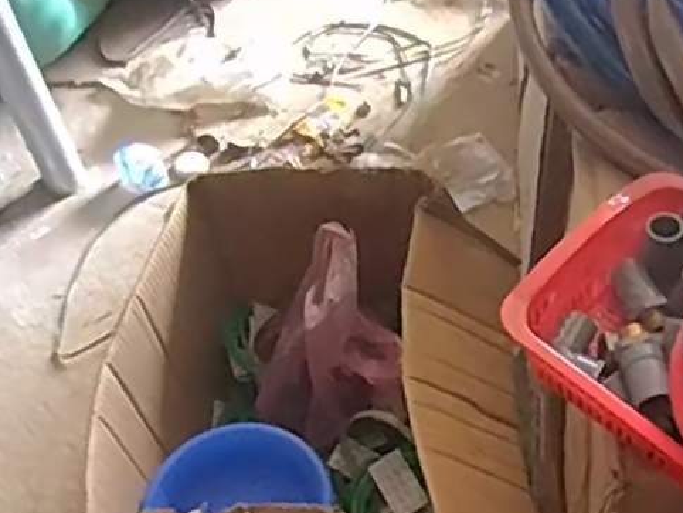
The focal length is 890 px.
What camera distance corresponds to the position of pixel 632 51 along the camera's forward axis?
776 millimetres

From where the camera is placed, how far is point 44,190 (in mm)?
1536

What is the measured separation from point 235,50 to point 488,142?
521mm

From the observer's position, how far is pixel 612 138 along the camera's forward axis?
795 mm

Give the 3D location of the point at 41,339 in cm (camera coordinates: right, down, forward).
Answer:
(-42.5, 12.2, 133.8)

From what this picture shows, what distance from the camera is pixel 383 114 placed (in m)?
1.58

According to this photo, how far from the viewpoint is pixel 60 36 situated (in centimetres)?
157.0

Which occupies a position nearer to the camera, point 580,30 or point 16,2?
point 580,30

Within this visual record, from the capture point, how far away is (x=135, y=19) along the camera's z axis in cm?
180.1

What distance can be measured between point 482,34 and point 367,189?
895mm

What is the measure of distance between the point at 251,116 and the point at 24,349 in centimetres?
55.4

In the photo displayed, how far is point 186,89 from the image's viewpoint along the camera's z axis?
1.62 metres

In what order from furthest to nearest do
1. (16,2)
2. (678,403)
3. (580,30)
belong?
(16,2) → (580,30) → (678,403)

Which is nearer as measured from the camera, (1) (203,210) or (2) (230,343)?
(1) (203,210)

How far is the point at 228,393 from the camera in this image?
3.599 ft

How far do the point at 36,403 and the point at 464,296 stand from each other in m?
0.64

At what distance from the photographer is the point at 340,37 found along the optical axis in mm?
1746

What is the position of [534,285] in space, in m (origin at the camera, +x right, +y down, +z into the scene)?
(0.132, 0.020, 0.598)

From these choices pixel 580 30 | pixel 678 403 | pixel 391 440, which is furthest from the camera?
pixel 391 440

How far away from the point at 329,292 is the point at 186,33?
98.3 cm

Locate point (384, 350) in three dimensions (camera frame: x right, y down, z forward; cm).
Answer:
(4.7, 10.1, 94.7)

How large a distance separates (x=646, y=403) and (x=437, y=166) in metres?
0.95

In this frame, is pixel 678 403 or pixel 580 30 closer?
pixel 678 403
